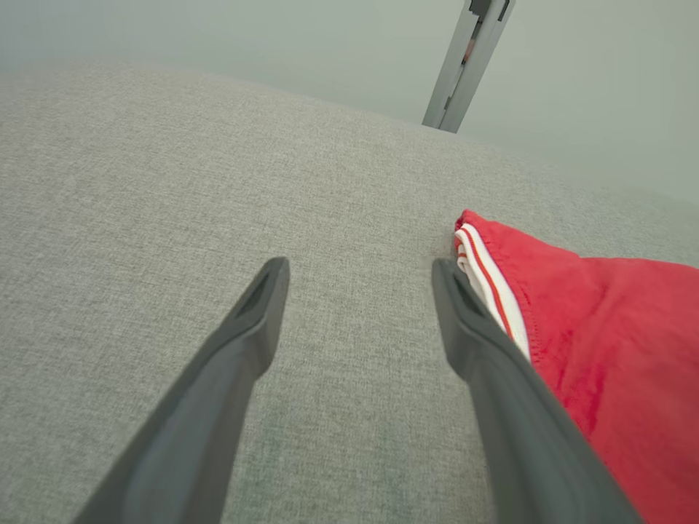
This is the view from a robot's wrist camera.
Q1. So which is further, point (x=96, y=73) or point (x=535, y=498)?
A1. point (x=96, y=73)

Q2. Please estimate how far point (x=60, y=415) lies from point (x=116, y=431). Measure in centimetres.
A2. around 2.2cm

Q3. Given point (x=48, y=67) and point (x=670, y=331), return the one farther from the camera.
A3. point (x=48, y=67)

